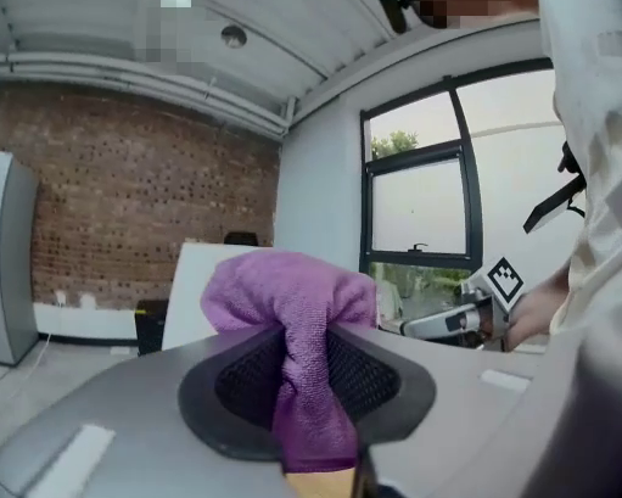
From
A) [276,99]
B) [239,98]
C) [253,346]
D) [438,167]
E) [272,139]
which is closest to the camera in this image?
[253,346]

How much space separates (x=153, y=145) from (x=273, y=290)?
2202 millimetres

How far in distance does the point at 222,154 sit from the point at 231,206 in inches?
24.64

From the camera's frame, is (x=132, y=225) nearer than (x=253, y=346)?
No

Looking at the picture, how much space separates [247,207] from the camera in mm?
2080

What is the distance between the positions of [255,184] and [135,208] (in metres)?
1.342

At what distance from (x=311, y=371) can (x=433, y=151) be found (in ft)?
5.478

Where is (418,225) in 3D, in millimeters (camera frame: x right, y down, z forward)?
(854, -172, 1353)

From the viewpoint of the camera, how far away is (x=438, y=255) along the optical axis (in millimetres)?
1219

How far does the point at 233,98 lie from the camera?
1403 mm

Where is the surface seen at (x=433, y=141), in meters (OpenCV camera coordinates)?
(1.023, -0.854, 1.213)

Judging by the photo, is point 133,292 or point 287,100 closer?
point 133,292

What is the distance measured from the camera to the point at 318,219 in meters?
1.775

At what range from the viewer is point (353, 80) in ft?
4.427

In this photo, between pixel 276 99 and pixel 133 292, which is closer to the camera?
pixel 133 292

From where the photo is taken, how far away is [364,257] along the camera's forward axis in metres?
1.664

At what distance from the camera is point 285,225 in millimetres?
2174

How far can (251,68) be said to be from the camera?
1.360 m

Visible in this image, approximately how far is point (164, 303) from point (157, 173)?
125.9 centimetres

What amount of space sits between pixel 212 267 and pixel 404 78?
2.033 meters

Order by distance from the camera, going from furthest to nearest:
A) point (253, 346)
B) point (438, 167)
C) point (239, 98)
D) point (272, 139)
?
point (272, 139) → point (239, 98) → point (438, 167) → point (253, 346)

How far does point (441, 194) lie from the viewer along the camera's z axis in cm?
121.1

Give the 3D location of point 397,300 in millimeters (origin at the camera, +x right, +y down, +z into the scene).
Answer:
(807, 486, 1633)
